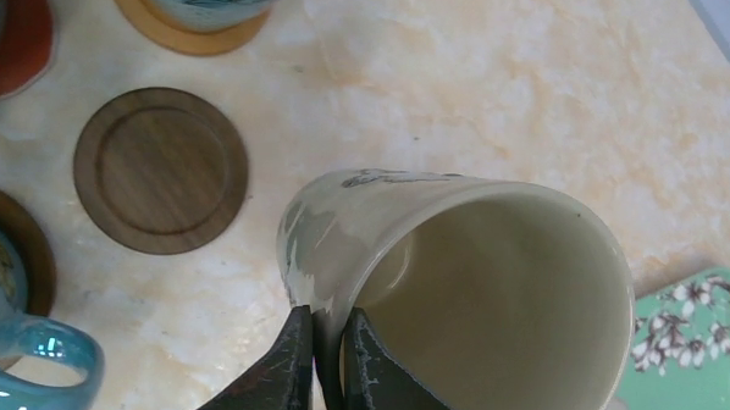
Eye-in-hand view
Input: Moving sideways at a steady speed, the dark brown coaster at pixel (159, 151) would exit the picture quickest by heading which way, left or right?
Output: left
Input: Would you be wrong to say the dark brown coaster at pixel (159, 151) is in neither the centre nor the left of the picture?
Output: yes
